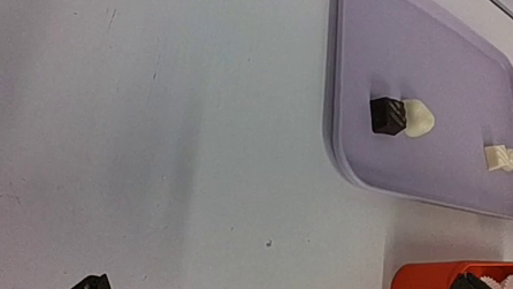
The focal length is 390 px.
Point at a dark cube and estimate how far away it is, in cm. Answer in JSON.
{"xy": [387, 112], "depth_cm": 29.9}
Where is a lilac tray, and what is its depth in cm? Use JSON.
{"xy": [402, 46], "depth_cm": 35.8}
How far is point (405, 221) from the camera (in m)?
0.293
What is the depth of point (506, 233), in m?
0.367
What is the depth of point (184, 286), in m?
0.196
